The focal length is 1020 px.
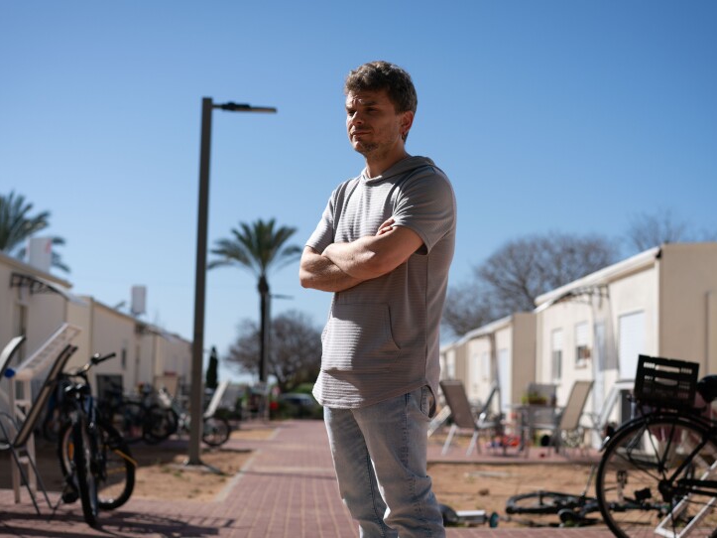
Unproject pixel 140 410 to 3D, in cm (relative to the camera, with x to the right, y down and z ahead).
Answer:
(-351, 227, 1641)

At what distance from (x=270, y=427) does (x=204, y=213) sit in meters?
16.3

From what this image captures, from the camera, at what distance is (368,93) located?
2668 millimetres

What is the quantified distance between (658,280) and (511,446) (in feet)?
16.2

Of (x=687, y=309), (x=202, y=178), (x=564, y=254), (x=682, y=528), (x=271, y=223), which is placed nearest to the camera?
(x=682, y=528)

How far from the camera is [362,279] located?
2563 millimetres

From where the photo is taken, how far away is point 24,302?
18.1m

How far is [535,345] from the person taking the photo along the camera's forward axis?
24.9 metres

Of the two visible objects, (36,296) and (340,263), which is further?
(36,296)

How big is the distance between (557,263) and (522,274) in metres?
1.69

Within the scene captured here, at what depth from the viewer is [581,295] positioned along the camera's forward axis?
18999 mm

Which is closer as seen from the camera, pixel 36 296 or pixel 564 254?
pixel 36 296

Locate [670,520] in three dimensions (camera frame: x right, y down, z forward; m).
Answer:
(1.61, 1.30, 5.26)

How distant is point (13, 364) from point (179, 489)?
9.52 m

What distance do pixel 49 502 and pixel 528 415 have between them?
10.3 meters

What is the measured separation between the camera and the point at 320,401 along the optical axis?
2699 millimetres

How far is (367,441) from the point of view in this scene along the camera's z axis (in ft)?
8.37

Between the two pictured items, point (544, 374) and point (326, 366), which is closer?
point (326, 366)

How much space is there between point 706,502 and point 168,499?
420 cm

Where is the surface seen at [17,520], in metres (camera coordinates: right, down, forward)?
(-2.03, 1.49, 6.05)

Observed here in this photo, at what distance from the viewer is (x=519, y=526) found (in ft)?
21.2

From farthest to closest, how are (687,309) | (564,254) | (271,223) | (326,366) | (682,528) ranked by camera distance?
(564,254) > (271,223) > (687,309) > (682,528) > (326,366)

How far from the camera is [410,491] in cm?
250
